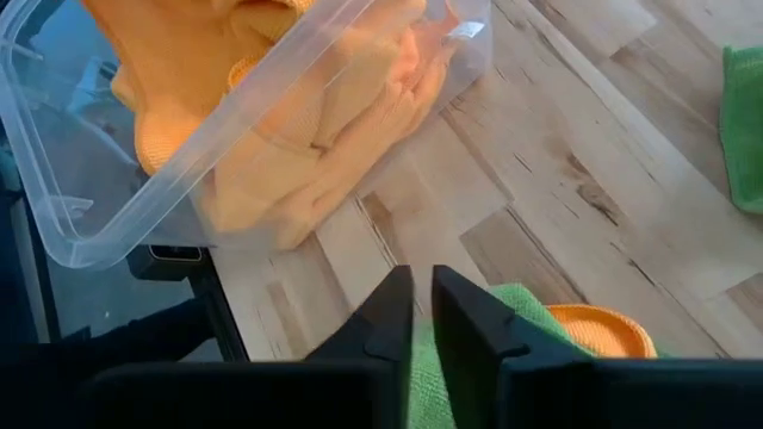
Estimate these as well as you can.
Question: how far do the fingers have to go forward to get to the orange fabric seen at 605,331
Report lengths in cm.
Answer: approx. 6.7cm

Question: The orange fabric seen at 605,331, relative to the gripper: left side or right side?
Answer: right

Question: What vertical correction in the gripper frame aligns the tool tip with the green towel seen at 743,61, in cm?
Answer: 6.0cm up

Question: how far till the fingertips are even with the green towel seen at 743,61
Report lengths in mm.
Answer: approx. 116mm

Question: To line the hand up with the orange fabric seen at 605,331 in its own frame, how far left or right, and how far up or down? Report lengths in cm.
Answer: 9.8cm right, then 6.8cm down

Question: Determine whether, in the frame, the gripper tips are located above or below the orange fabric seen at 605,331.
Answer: above

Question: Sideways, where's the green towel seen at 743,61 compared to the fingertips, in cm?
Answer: 16.9cm right

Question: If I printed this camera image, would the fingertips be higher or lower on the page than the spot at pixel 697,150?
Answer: lower

